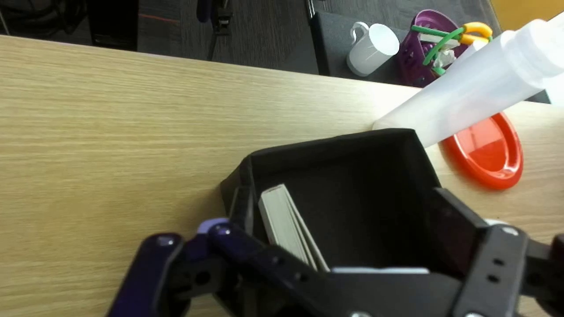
The book seen at column 287, row 225 sits 6.3 in from the camera.
The book seen at column 287, row 225 lies at a distance from pixel column 232, row 101 of about 6.4 in.
Pixel column 112, row 187 has a depth from the camera of 8.9 in.
In this image, the depth of pixel column 413, row 49 is roughly 26.7 in.
